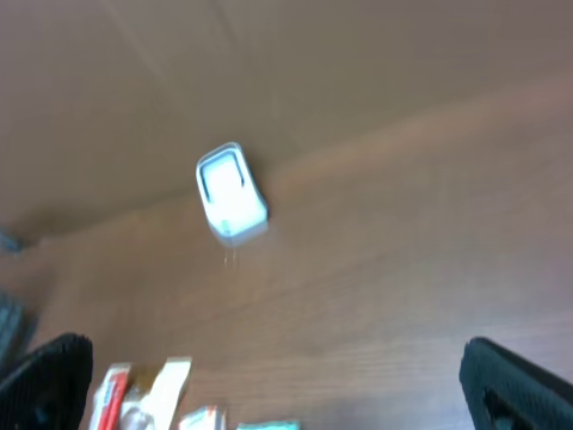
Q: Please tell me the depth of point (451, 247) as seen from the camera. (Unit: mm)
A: 475 mm.
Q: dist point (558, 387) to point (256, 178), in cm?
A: 67.9 cm.
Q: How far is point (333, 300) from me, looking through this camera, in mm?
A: 501 mm.
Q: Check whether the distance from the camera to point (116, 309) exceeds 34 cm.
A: Yep.
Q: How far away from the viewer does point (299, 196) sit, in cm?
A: 65.1 cm.
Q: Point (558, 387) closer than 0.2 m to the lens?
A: Yep.
